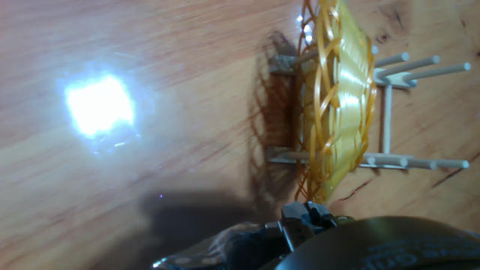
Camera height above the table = 39.0 cm.
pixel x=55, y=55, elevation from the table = 0.0 cm.
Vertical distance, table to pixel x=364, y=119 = 18.1 cm.
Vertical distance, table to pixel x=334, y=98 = 19.8 cm.
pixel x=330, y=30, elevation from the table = 19.8 cm.
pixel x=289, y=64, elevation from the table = 1.8 cm.
